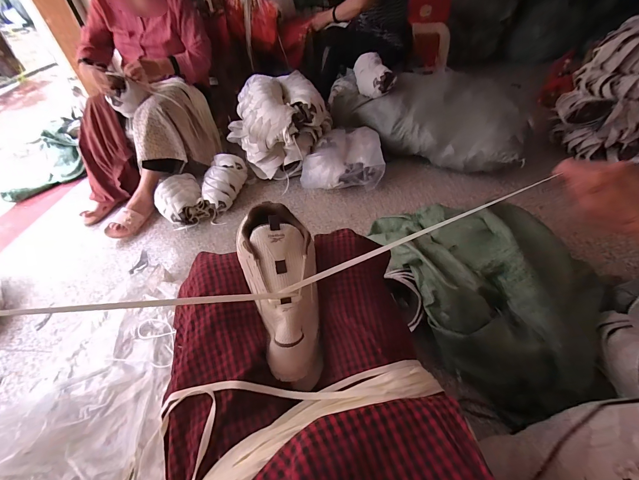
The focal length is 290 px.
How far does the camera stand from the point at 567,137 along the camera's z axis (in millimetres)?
1321

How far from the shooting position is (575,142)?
1.275 metres

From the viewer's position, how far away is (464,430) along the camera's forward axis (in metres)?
0.271

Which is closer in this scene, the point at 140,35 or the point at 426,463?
the point at 426,463

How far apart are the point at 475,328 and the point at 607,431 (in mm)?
241

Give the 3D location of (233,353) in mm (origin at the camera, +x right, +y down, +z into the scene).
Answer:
(-115, 151, 384)

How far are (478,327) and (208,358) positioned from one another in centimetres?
56.5

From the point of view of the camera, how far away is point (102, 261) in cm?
108.4

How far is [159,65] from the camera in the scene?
1.156m

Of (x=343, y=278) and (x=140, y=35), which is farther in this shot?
(x=140, y=35)

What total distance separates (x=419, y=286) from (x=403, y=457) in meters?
0.548

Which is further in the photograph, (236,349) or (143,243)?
(143,243)

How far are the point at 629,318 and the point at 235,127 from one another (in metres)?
1.459

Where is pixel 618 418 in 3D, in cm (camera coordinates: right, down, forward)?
(49.7, 29.7, 48.0)

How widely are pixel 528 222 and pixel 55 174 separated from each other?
2.068 m

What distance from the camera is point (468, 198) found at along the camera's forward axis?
1218mm

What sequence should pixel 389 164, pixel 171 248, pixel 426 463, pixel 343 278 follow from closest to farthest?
pixel 426 463
pixel 343 278
pixel 171 248
pixel 389 164

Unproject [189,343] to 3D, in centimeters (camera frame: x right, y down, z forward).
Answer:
(-18.0, 14.3, 40.0)

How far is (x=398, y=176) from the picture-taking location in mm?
1325

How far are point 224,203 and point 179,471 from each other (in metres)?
0.988

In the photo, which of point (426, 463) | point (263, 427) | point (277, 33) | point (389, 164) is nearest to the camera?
point (426, 463)

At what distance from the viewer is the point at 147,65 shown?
44.23 inches

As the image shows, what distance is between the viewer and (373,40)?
1636 mm
